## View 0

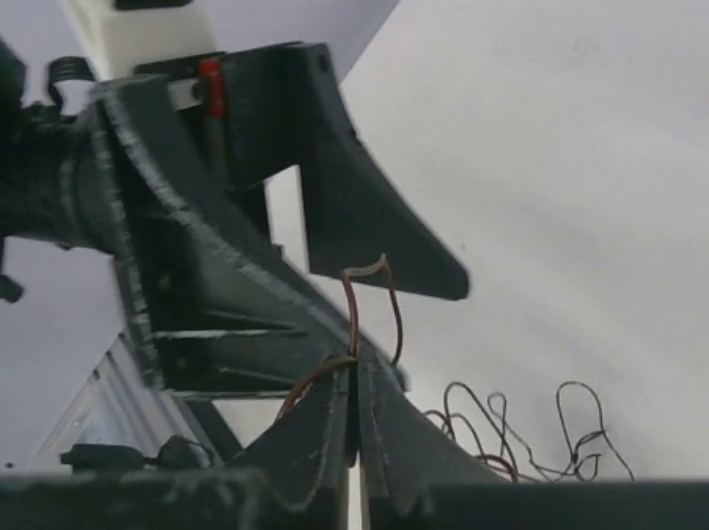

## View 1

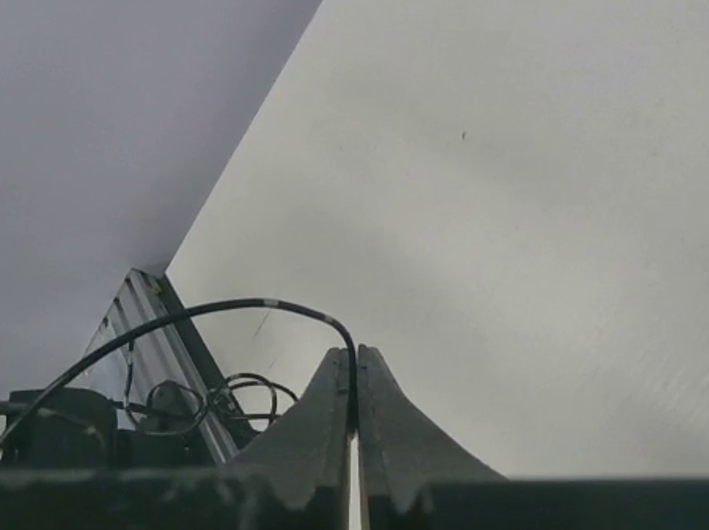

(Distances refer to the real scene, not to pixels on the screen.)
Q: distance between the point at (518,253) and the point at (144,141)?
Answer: 48.3cm
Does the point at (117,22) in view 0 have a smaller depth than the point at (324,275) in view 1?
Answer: Yes
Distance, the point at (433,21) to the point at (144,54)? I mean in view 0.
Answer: 53.7cm
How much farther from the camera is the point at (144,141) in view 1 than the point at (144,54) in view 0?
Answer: 48.7cm
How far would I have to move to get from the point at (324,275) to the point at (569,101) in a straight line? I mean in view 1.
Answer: 21.4cm
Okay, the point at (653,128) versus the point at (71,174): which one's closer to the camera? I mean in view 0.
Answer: The point at (71,174)
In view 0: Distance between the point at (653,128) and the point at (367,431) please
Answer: 45.0cm
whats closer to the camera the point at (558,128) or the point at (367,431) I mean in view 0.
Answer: The point at (367,431)
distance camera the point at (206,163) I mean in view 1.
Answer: 73.1cm
